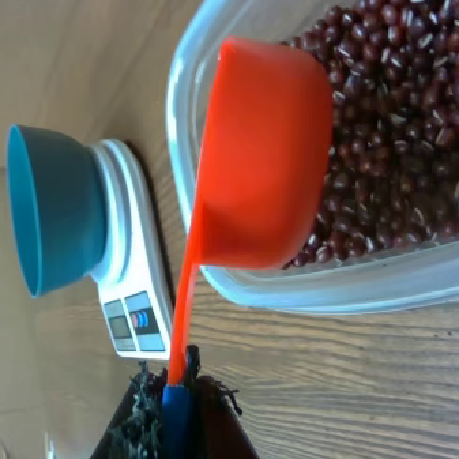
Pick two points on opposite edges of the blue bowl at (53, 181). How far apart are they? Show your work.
Actual size ≈ 13.7 cm
Opposite edges: (48, 131), (66, 283)
Size in the image = √((66 − 48)² + (283 − 131)²) = 153 px
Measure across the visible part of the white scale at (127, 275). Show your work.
Actual size ≈ 21.1 cm
Opposite edges: (102, 141), (144, 358)
Size in the image = √((144 − 102)² + (358 − 141)²) = 221 px
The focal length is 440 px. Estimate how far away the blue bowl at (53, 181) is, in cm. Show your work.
Distance = focal length × actual size / size in the image = 440 × 13.7 / 153 = 39.4 cm
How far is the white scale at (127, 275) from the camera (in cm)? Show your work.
Distance = focal length × actual size / size in the image = 440 × 21.1 / 221 = 42.0 cm
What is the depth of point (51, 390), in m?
1.019
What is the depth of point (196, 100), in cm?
19.3
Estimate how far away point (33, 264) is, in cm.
48.0
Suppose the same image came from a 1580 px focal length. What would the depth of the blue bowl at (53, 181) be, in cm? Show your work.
Distance = focal length × actual size / size in the image = 1580 × 13.7 / 153 = 141.5 cm
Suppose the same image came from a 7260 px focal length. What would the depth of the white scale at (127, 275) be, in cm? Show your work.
Distance = focal length × actual size / size in the image = 7260 × 21.1 / 221 = 693.1 cm
